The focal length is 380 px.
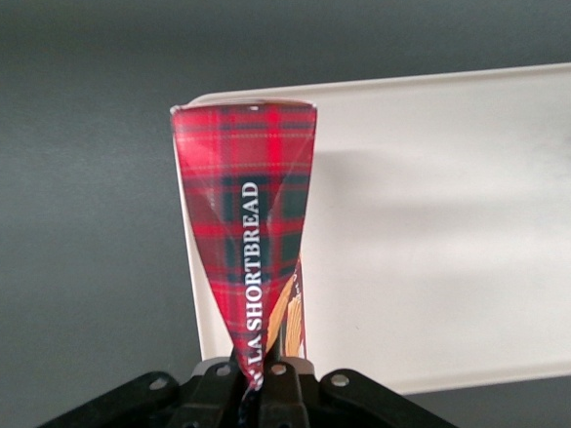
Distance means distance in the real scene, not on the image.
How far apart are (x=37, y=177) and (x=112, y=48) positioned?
0.12m

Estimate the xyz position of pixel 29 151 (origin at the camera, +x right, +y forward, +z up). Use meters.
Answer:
(-0.204, 0.300, 0.050)

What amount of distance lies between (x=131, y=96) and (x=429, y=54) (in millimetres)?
240

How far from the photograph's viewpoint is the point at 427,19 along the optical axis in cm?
29.9

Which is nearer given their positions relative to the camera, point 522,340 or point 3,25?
point 3,25

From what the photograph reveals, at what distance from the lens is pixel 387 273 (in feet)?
1.06

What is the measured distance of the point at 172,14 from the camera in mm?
292

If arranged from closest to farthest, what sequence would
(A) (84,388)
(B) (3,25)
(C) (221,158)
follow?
(C) (221,158), (B) (3,25), (A) (84,388)

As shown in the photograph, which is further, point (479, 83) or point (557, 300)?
point (557, 300)

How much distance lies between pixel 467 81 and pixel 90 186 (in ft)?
1.04

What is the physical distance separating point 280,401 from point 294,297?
8.1cm

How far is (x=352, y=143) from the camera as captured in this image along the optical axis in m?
0.31

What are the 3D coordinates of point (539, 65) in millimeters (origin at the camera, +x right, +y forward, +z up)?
(205, 306, 120)

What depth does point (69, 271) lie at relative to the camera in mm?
313

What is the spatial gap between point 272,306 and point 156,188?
0.744ft

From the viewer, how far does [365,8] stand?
0.30 meters

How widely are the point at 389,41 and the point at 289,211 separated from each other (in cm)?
25.0

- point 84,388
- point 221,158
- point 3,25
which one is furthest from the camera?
point 84,388

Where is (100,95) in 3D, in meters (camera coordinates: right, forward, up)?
(-0.146, 0.297, 0.094)

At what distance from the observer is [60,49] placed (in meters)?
0.29

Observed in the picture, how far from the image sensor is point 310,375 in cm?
12.2

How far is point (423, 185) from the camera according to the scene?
314mm

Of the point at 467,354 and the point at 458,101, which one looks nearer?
the point at 458,101
